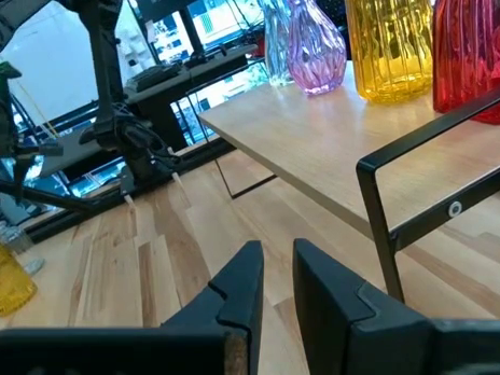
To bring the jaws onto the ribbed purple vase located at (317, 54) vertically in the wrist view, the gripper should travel sixty-five millimetres up.
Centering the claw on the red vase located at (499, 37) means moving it one hundred twenty-eight millimetres to the right and seventy millimetres up.
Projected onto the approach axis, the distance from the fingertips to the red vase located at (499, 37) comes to one hundred ten millimetres.
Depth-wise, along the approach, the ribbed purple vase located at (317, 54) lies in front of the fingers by two hundred eighty-three millimetres.
